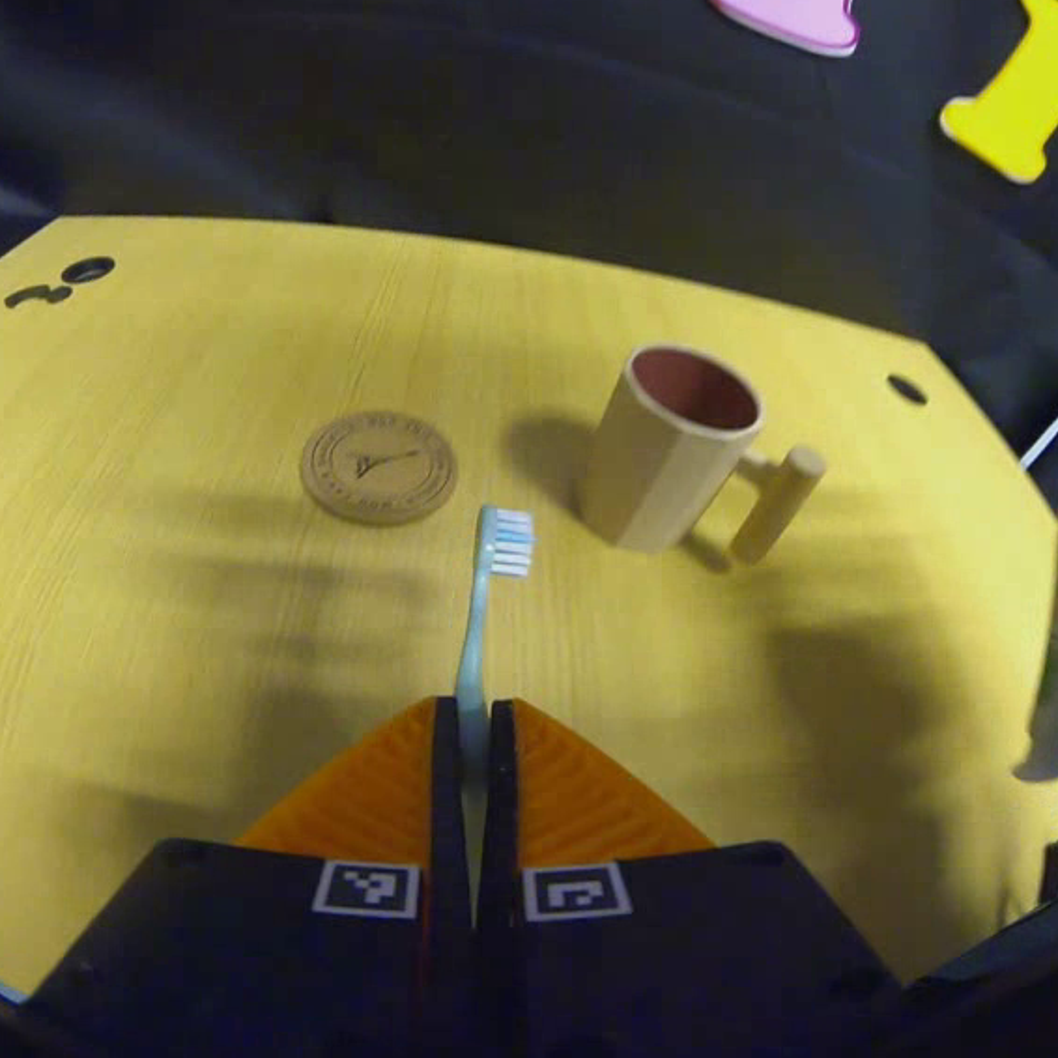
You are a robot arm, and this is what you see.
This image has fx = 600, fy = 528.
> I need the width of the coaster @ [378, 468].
About 0.094 meters
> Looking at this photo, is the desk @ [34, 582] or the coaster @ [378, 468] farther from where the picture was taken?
The coaster
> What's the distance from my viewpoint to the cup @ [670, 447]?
About 0.273 meters
